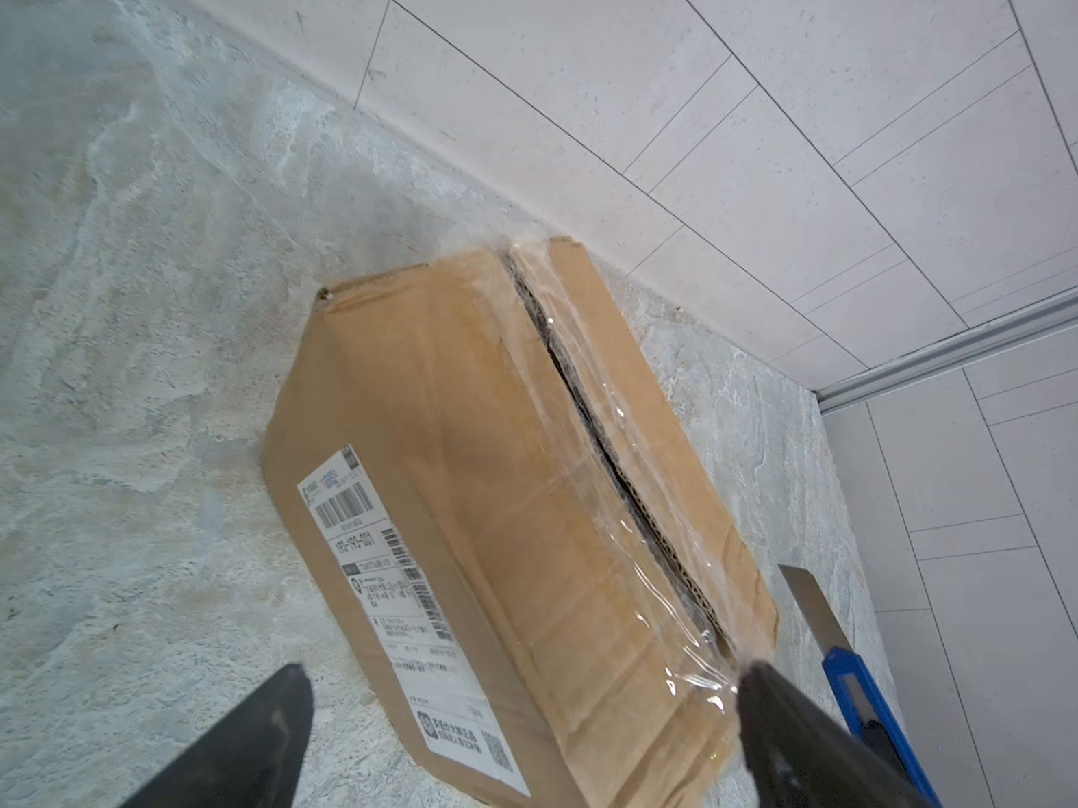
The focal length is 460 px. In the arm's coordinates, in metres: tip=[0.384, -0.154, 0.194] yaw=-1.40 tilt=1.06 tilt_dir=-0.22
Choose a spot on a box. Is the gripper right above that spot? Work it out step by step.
Box: at (515, 535)
Where the gripper would land: (307, 685)
Gap right in the picture ≈ 0.017 m
Gap up in the picture ≈ 0.038 m
Picture right, in the arm's axes = (cos(yaw), sin(yaw)) = (cos(-1.40), sin(-1.40)) = (0.170, -0.985)
Picture up, in the arm's axes = (-sin(yaw), cos(yaw)) = (0.985, 0.170)
Move = gap right × picture right + gap up × picture up = 0.017 × (0.170, -0.985) + 0.038 × (0.985, 0.170) = (0.040, -0.010) m
Target = tip + move = (0.384, -0.154) + (0.040, -0.010) = (0.424, -0.164) m
Length of the move = √(0.040² + (-0.010)²) = 0.041 m
Lined up (within 0.02 m)? 0.041 ≥ 0.02, so no
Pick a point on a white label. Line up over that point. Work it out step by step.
White label: at (437, 680)
Where the gripper would land: (307, 685)
Gap right in the picture ≈ 0.027 m
Gap up in the picture ≈ 0.001 m
Picture right, in the arm's axes = (cos(yaw), sin(yaw)) = (cos(-1.40), sin(-1.40)) = (0.170, -0.985)
Picture up, in the arm's axes = (-sin(yaw), cos(yaw)) = (0.985, 0.170)
Move = gap right × picture right + gap up × picture up = 0.027 × (0.170, -0.985) + 0.001 × (0.985, 0.170) = (0.006, -0.026) m
Target = tip + move = (0.384, -0.154) + (0.006, -0.026) = (0.390, -0.180) m
Length of the move = √(0.006² + (-0.026)²) = 0.027 m
Lined up before the move (within 0.02 m)? 0.027 ≥ 0.02, so no
